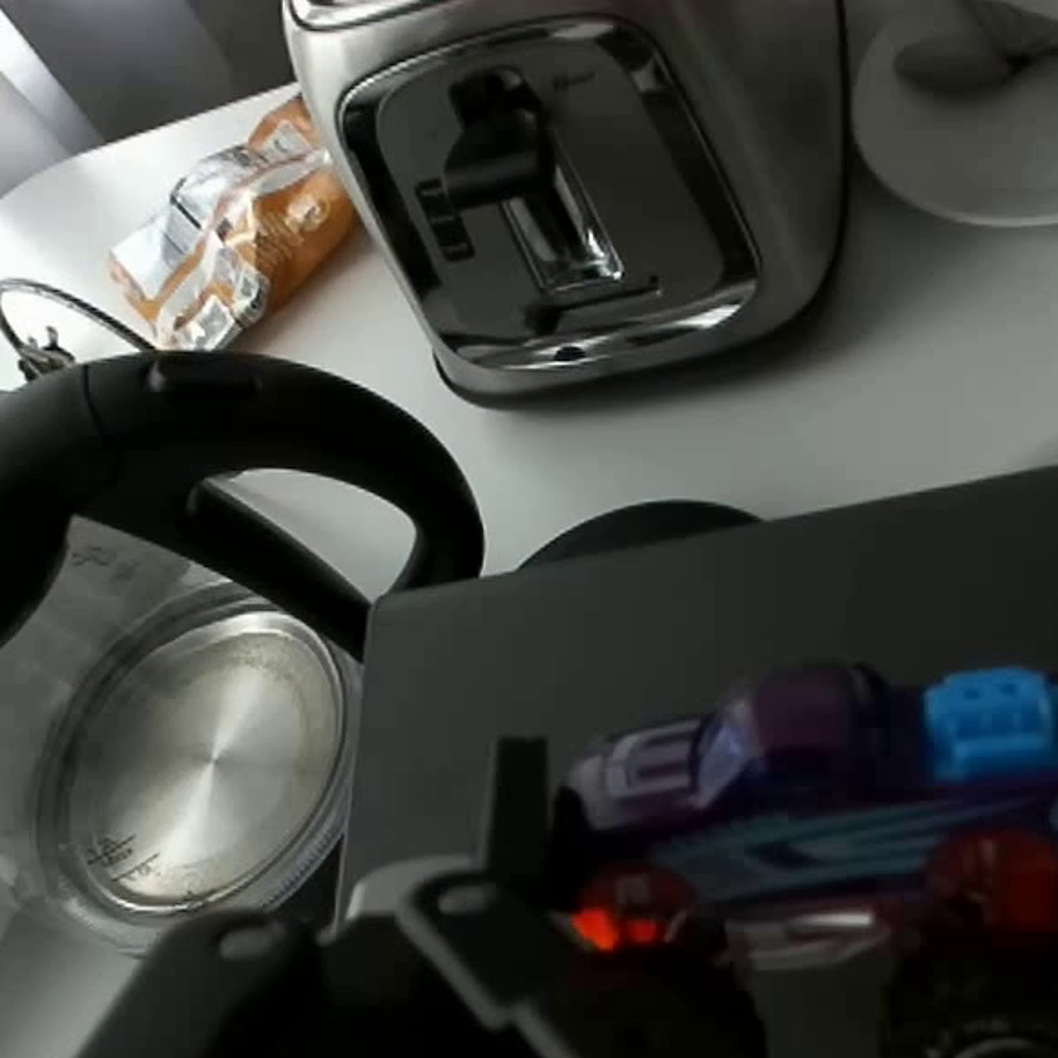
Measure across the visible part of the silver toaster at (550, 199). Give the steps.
Real size ≈ 18.4 cm
Edges: (356, 199), (841, 199)
Size in the image = 841 - 356 = 485 px
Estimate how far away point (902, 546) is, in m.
0.237
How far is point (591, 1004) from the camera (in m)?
0.099
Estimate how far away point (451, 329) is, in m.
0.520
